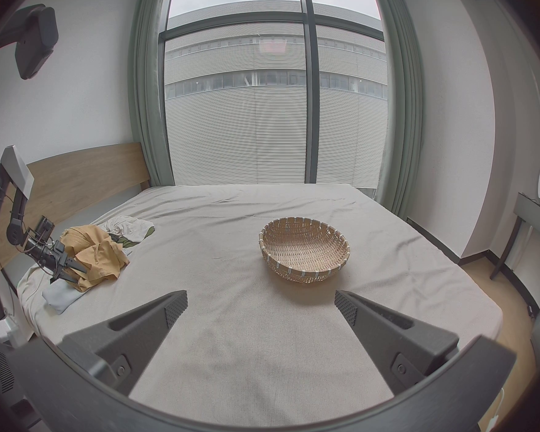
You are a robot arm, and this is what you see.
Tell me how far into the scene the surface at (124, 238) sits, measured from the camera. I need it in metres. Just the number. 0.547
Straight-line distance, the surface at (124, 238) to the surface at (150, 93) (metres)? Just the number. 1.324
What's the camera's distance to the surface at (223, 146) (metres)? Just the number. 1.375
